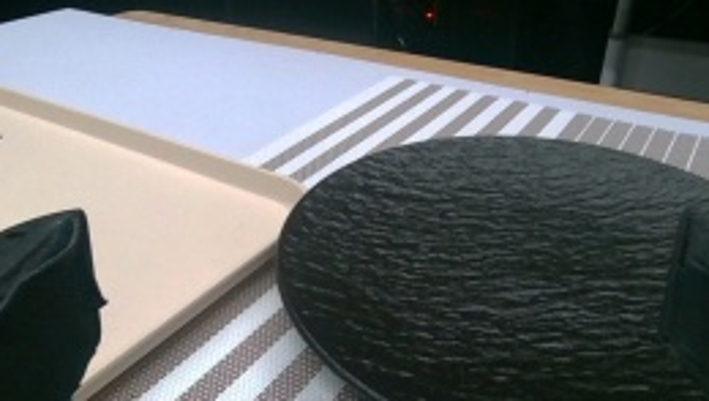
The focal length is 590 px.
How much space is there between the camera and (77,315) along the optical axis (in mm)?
82

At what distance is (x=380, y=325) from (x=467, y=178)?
0.394ft

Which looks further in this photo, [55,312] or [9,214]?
[9,214]

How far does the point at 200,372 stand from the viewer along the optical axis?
0.698ft

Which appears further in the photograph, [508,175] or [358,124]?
[358,124]

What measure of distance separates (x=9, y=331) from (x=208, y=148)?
0.31 meters

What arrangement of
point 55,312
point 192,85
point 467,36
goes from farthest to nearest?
point 467,36
point 192,85
point 55,312

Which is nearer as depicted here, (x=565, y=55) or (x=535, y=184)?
(x=535, y=184)

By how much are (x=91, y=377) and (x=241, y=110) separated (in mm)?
266

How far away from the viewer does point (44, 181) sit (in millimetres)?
330

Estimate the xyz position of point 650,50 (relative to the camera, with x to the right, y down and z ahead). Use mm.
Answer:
(745, -379, 1521)

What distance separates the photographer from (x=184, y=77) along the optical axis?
1.615 ft

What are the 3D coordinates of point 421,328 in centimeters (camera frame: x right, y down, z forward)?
(2.4, 4.7, 21.7)

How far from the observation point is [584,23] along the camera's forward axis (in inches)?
64.76

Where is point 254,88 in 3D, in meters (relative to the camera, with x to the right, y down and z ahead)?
(-0.079, -0.088, 0.464)

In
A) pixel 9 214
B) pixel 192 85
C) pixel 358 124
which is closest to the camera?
pixel 9 214

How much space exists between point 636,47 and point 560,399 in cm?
156.9

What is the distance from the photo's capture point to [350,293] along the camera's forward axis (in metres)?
0.23

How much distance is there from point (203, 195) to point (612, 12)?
1.56 meters

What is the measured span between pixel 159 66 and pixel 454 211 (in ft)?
1.12

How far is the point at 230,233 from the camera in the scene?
0.28 meters

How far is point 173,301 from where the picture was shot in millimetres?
241

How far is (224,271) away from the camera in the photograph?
0.789ft
